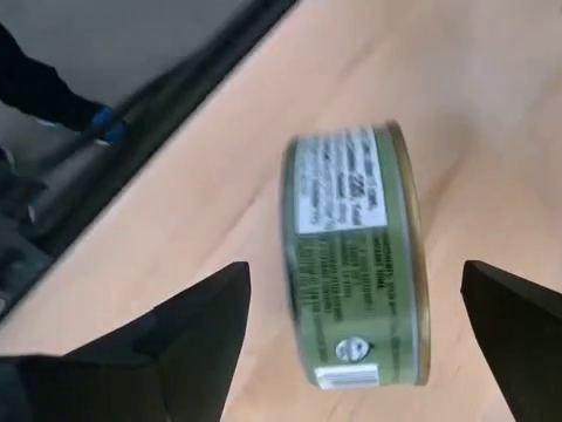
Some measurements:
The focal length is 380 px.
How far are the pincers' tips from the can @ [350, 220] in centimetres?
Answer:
I estimate 1.9 centimetres.
